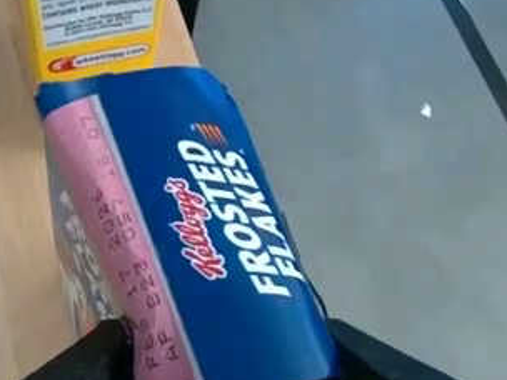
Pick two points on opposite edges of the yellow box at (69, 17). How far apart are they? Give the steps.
True size ≈ 4.4 cm
Edges: (19, 17), (160, 17)
Size in pixels = 160 − 19 = 141 px
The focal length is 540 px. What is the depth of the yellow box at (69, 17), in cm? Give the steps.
Depth = focal length × true size / size in pixels = 540 × 4.4 / 141 = 16.9 cm
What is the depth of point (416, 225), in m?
1.420
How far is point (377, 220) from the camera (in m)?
1.410
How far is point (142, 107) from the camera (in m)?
0.096
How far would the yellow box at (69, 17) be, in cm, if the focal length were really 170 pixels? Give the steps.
Depth = focal length × true size / size in pixels = 170 × 4.4 / 141 = 5.3 cm
